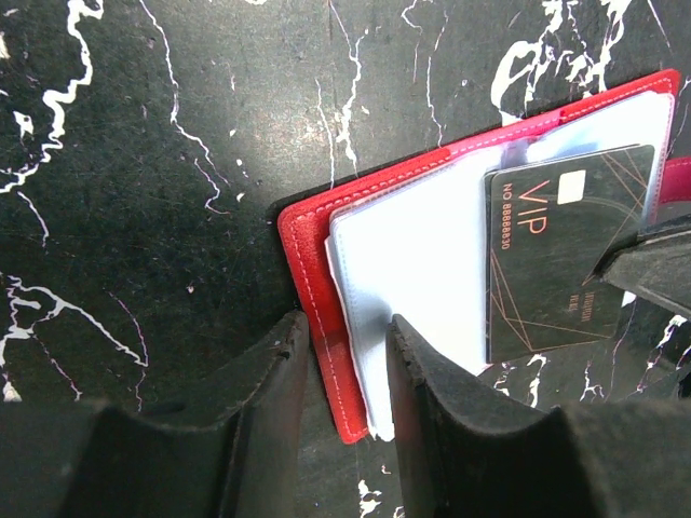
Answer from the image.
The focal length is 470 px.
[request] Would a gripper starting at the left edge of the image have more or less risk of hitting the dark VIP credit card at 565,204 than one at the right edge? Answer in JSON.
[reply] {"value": "less"}
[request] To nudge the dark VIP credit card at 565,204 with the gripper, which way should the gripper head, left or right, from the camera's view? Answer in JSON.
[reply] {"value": "right"}
